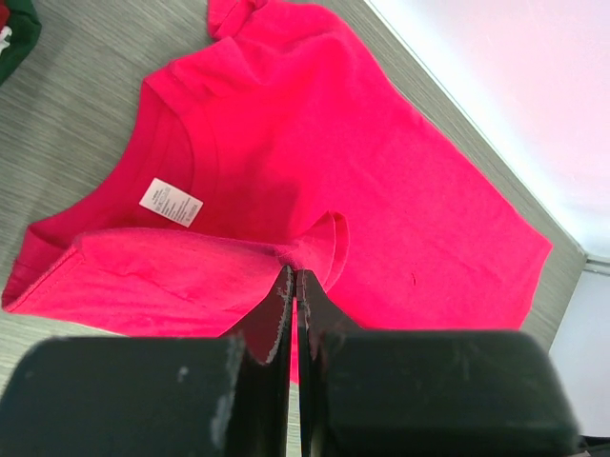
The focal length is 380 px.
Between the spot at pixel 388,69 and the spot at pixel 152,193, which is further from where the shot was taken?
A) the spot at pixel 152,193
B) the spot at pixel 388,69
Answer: B)
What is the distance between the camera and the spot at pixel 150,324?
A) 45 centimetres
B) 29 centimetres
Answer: B)
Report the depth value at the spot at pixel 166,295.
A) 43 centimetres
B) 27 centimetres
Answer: B)
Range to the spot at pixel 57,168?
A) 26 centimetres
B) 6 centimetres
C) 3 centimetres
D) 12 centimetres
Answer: A)
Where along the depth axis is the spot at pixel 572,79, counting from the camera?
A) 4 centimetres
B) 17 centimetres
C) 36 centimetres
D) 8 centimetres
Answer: C)
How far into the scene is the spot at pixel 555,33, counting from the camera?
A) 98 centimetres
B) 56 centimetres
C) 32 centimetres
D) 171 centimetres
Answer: C)
